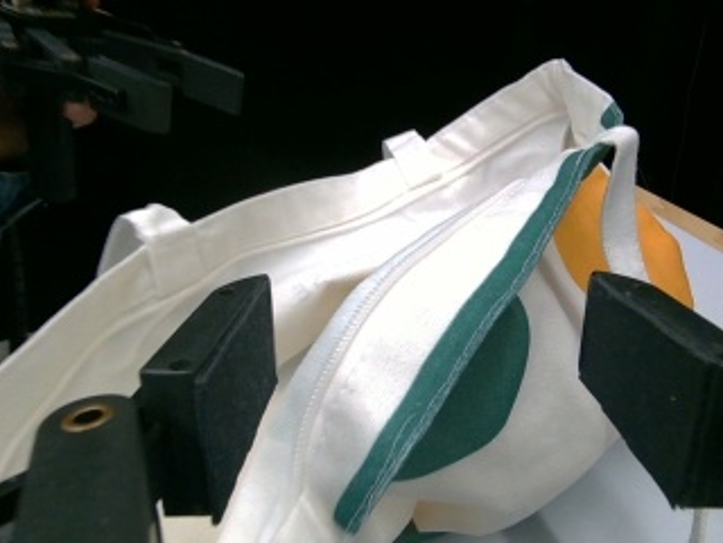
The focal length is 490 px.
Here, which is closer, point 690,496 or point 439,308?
point 690,496

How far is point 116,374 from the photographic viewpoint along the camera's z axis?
0.23 meters

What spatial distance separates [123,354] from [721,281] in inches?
16.87

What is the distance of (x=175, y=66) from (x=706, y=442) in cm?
31.3

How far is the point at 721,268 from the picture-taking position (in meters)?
0.39

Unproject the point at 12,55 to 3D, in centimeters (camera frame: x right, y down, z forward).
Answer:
(-16.0, -9.9, 23.3)

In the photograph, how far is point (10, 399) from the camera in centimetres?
20.3

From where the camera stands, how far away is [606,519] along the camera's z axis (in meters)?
0.24

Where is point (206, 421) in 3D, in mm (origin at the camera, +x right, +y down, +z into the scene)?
(-22, 21, 71)

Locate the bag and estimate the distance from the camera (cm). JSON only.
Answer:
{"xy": [419, 340], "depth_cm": 12.5}

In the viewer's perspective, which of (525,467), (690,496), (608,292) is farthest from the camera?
(525,467)

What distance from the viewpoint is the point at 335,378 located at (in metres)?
0.14

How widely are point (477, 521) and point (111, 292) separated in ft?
0.62

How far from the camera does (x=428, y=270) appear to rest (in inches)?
5.81

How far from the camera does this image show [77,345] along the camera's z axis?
0.702ft

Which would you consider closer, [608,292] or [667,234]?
[608,292]

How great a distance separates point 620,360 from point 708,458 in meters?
0.02

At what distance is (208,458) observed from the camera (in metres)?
0.07
